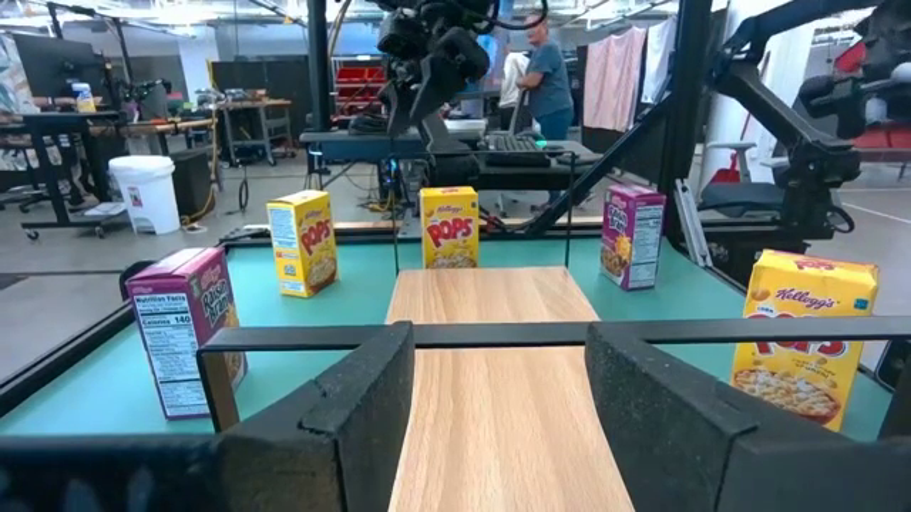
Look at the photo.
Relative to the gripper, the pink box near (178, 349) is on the left.
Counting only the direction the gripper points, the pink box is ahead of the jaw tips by 20.6 centimetres.
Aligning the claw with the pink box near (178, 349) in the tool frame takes 22.4 centimetres left and 12.6 centimetres down.
